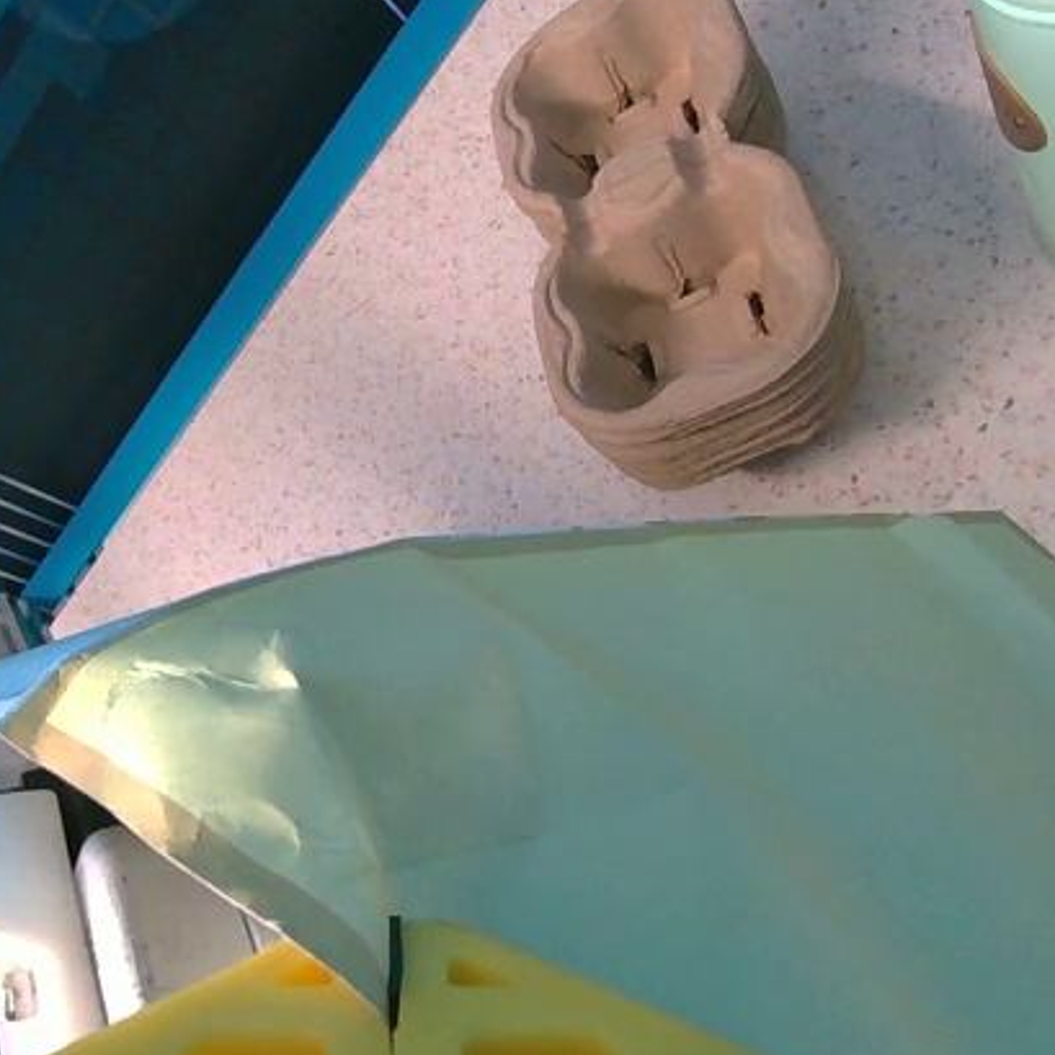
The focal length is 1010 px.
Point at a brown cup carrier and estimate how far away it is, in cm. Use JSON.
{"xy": [700, 331], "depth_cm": 39.6}
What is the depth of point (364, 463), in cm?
57.7
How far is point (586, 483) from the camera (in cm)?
47.5
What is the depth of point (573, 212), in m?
0.405
